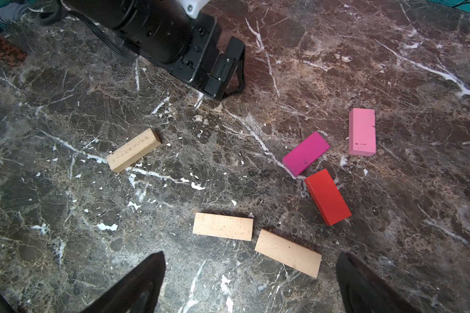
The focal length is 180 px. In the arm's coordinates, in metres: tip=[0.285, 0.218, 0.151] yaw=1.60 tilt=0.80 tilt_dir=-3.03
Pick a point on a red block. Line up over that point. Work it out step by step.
Red block: at (327, 197)
Spot straight below the gripper: (258, 242)
Offset right in the picture ≈ 0.088 m
Offset up in the picture ≈ 0.050 m
Picture right, in the arm's axes = (cos(yaw), sin(yaw)) = (cos(1.60), sin(1.60)) = (-0.029, 1.000)
Picture up, in the arm's axes = (-sin(yaw), cos(yaw)) = (-1.000, -0.029)
Move = offset right × picture right + offset up × picture up = 0.088 × (-0.029, 1.000) + 0.050 × (-1.000, -0.029) = (-0.053, 0.087) m
Goal = tip + move = (0.285, 0.218) + (-0.053, 0.087) = (0.232, 0.305) m
Length of the move = √((-0.053)² + 0.087²) = 0.102 m
Already lined up (within 0.02 m)? 0.102 ≥ 0.02, so no
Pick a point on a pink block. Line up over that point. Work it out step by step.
Pink block: at (361, 131)
Spot straight below the gripper: (258, 242)
Offset right in the picture ≈ 0.142 m
Offset up in the picture ≈ 0.132 m
Picture right, in the arm's axes = (cos(yaw), sin(yaw)) = (cos(1.60), sin(1.60)) = (-0.029, 1.000)
Picture up, in the arm's axes = (-sin(yaw), cos(yaw)) = (-1.000, -0.029)
Move = offset right × picture right + offset up × picture up = 0.142 × (-0.029, 1.000) + 0.132 × (-1.000, -0.029) = (-0.136, 0.138) m
Goal = tip + move = (0.285, 0.218) + (-0.136, 0.138) = (0.149, 0.356) m
Length of the move = √((-0.136)² + 0.138²) = 0.194 m
Already lined up (within 0.02 m)? 0.194 ≥ 0.02, so no
